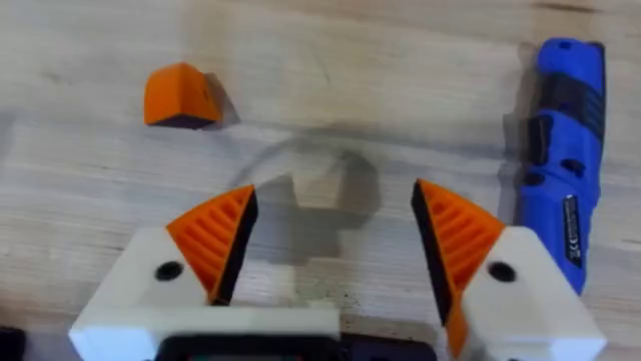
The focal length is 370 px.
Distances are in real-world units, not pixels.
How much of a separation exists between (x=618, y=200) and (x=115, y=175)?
1.299 ft

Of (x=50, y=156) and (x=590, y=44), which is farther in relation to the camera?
(x=50, y=156)

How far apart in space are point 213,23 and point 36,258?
225mm

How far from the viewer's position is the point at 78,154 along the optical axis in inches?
10.87

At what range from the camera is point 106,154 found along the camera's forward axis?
27.7 cm

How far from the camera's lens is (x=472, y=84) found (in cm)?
28.3

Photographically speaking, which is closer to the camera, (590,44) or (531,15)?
(590,44)

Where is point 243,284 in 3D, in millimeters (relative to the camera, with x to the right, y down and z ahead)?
(-64, 86, 290)

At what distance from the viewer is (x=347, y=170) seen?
0.934 ft

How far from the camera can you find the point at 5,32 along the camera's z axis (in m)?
0.268

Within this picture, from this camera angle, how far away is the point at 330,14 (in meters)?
0.275

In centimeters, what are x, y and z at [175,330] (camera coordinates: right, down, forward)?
(-4.8, 5.0, 11.8)

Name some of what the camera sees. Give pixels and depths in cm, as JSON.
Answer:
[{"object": "blue screwdriver", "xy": [566, 150], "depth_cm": 25.1}]

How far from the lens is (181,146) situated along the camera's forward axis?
10.97 inches

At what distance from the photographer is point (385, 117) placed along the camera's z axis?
0.282 m

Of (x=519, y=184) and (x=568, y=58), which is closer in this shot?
(x=568, y=58)

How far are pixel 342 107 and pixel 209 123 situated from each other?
0.098m

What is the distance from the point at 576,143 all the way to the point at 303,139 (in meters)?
0.191
